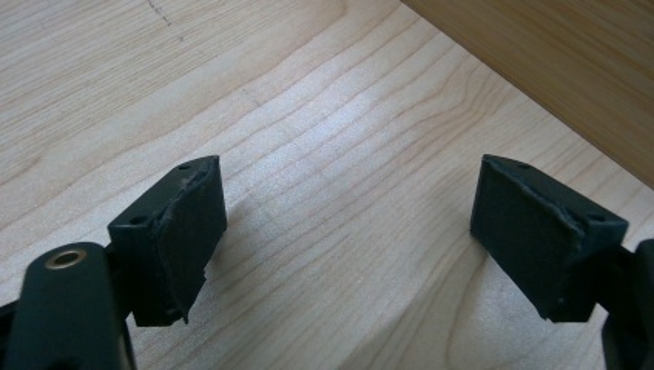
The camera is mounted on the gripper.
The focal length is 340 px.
Question: Distance of the point at x=593, y=255 from the lens?
(1) 15 mm
(2) 7 mm
(3) 30 mm
(4) 61 mm
Answer: 4

Question: How much distance separates the camera from the point at x=184, y=36?
(1) 133 mm
(2) 242 mm
Answer: 1

Question: Please tell me the depth of the point at x=539, y=19 as seen from the camera.
(1) 103 mm
(2) 153 mm
Answer: 1

